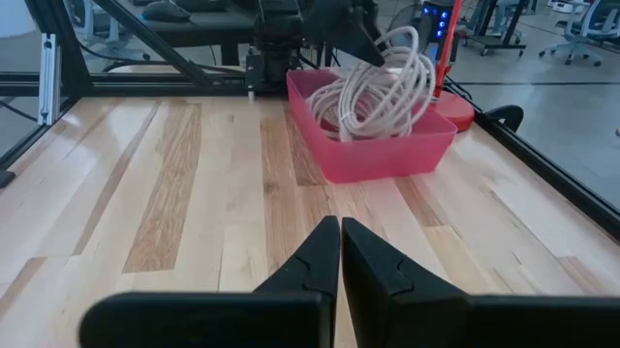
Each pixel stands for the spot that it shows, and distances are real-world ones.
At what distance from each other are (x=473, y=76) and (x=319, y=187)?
12.509 feet

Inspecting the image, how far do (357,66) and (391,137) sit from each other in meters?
0.112

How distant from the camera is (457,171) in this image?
0.443m

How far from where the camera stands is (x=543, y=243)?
13.40 inches

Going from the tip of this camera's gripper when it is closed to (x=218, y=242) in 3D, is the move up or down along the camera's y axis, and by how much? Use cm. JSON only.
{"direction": "down", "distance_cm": 4.6}

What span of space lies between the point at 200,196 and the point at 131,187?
86 mm

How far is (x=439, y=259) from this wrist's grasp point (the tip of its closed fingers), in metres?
0.244

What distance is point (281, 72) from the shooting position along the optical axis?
1.970 ft

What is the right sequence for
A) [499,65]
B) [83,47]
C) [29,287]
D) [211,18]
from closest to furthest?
[29,287], [83,47], [211,18], [499,65]

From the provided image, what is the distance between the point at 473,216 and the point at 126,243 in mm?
377

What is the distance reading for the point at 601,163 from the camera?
7.199ft

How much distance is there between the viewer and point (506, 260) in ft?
1.041

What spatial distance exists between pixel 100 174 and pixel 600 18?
5.840 m

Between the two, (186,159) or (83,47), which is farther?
(83,47)

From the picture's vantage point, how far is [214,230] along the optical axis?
32.7 cm

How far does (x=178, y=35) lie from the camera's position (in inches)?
30.31

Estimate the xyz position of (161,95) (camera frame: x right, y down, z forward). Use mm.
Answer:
(-277, -153, 584)

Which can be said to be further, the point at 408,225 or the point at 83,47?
the point at 83,47

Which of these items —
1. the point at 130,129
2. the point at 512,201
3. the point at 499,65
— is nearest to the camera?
the point at 512,201

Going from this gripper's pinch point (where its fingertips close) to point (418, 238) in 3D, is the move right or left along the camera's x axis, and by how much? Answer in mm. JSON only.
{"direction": "right", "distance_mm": 105}

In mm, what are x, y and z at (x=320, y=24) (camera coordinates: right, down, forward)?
(12, -187, 383)

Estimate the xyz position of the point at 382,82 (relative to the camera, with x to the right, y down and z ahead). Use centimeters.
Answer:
(9.5, -12.6, 41.8)

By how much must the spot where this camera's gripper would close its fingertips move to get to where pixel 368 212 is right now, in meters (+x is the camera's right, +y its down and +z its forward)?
(0.056, 0.022, 0.256)

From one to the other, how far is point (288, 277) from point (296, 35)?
0.573 metres

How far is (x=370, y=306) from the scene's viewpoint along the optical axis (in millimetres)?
70

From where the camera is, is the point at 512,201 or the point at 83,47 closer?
the point at 512,201

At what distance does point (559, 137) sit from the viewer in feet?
8.111
